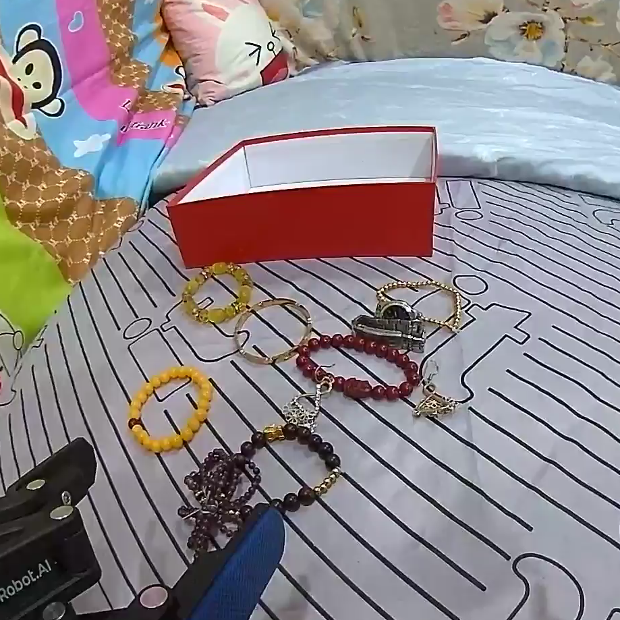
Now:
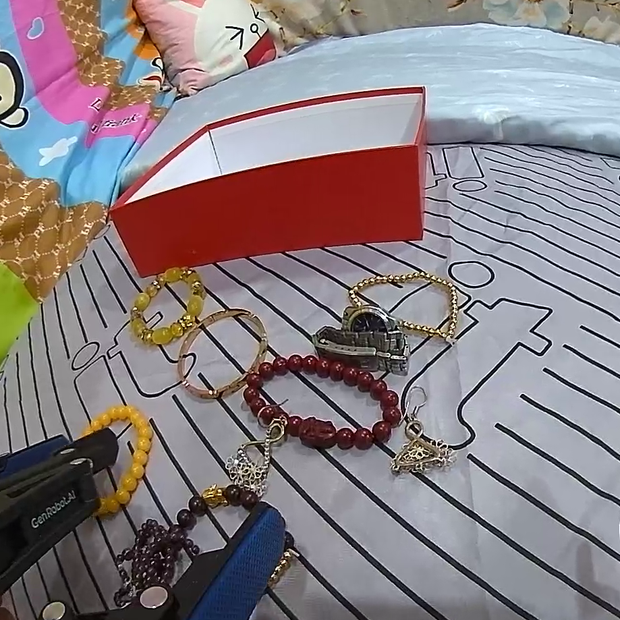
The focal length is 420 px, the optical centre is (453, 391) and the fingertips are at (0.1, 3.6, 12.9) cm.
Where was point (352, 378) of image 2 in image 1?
[383, 352]
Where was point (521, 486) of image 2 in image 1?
[507, 429]
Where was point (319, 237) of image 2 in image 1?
[347, 248]
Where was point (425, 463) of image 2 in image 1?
[438, 411]
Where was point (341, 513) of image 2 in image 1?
[376, 443]
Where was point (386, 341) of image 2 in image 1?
[409, 327]
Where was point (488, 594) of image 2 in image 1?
[484, 500]
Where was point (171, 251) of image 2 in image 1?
[221, 250]
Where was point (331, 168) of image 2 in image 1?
[358, 194]
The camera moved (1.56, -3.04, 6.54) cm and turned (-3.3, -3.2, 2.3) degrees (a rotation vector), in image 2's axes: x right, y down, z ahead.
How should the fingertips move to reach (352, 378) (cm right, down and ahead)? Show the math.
Same point in image 1: (383, 352)
Lens distortion: small
Corrected for the turn = (383, 352) rotated by (3.3, 3.2, -2.3) degrees = (405, 330)
Parallax in x = 405 - 352 = 53 px
Pixels from centre = 405 - 453 = -48 px
Depth = (focal length · move right - pixels from centre · move ahead) / parallax = (420 · 1.56 - (-48) · 6.54) / 53 = (655.2 - (-313.92)) / 53 = 969.12 / 53 = 18.3 cm
Right of the camera = (x - centre x) · depth / focal length = (352 - 453) · 18.3 / 420 = -4.4 cm
Down from the camera = (y - centre y) · depth / focal length = (378 - 391) · 18.3 / 420 = -0.6 cm
Offset = (right, down, depth) - fingertips = (-4.4, -0.6, 18.3) - (0.1, 3.6, 12.9) = (-4.5, -4.2, 5.4) cm
Between the fingers? no
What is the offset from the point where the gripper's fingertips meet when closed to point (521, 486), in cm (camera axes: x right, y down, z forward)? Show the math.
Same point in image 1: (507, 429)
Lens distortion: small
Corrected for the turn = (507, 429) rotated by (3.3, 3.2, -2.3) degrees = (532, 402)
Parallax in y = 402 - 486 = -84 px
Pixels from centre = 402 - 391 = 11 px
Depth = (focal length · move down - pixels from centre · move ahead) / parallax = (420 · (-3.04) - 11 · 6.54) / (-84) = (-1276.8 - 71.94) / (-84) = -1348.74 / (-84) = 16.1 cm
Right of the camera ≈ 2.7 cm
Down from the camera ≈ 3.8 cm
Offset = (right, down, depth) - fingertips = (2.7, 3.8, 16.1) - (0.1, 3.6, 12.9) = (2.6, 0.2, 3.2) cm
Between the fingers? no
